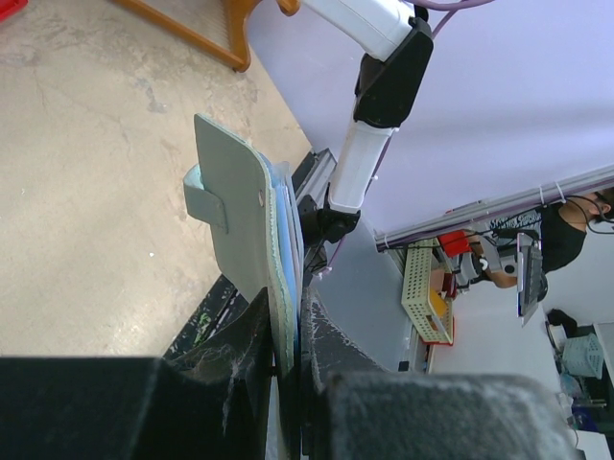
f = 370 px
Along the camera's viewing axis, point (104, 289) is 0.423 metres out.
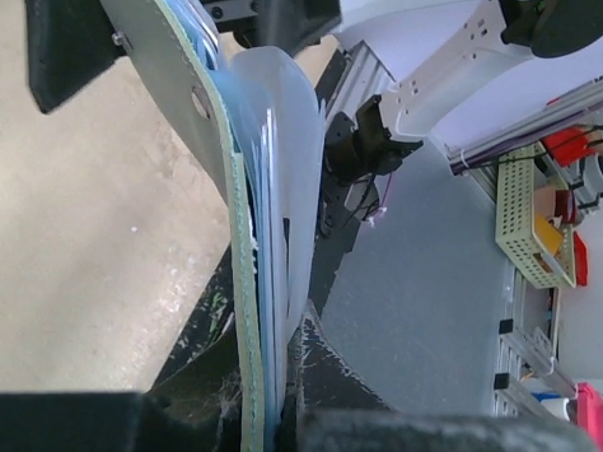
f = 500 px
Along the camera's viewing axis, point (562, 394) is 0.997 metres out.
